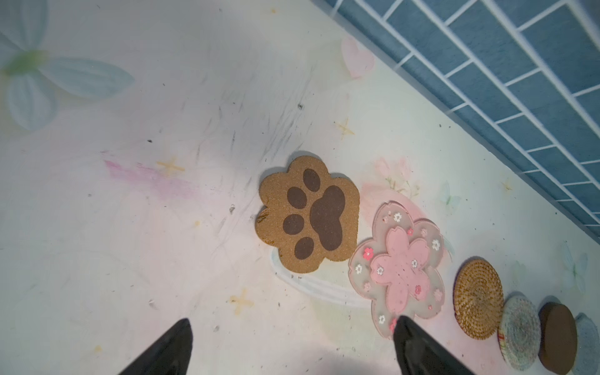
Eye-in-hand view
The depth of point (423, 247) is 28.9 cm.
Of point (489, 200) and point (82, 274), the more remote from the camera is point (489, 200).
In terms of distance to the camera, between point (215, 216) and point (538, 237) the larger belongs to point (538, 237).
The estimated depth of point (108, 166) from the camera is 17.7 cm.
As far as I can tell, point (220, 247) is 20.1 cm from the camera.
